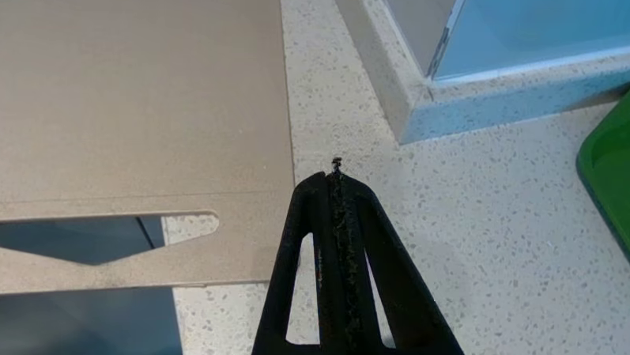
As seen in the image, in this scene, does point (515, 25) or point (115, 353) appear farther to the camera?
point (115, 353)

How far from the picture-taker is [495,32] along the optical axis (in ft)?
1.044

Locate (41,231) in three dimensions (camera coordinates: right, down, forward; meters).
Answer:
(-0.179, 0.035, 0.319)

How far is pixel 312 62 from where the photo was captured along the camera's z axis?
399 millimetres

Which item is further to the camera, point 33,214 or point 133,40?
point 133,40

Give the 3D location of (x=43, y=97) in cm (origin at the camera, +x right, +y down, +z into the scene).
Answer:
(-19.9, -5.9, 36.4)

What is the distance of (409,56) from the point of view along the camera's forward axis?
344 mm

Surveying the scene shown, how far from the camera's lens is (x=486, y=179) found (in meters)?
0.359

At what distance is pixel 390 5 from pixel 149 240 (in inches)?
8.90

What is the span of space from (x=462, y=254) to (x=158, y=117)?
0.747ft

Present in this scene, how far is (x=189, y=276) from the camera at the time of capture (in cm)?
30.3

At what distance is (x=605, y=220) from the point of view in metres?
0.351

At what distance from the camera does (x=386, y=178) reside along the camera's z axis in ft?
1.154

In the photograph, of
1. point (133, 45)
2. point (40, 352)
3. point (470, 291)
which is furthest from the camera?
point (40, 352)

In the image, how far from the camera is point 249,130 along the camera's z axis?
360 millimetres

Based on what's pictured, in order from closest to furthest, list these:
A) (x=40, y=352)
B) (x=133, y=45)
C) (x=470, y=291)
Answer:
(x=470, y=291)
(x=133, y=45)
(x=40, y=352)

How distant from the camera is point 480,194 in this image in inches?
13.86

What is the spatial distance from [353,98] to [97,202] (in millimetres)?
196

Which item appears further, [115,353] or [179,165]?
[115,353]

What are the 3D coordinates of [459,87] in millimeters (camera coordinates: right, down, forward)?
(94, -58, 344)

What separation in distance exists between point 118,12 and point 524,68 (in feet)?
1.022

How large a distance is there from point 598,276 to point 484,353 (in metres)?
0.096

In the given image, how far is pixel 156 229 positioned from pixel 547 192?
0.876 feet
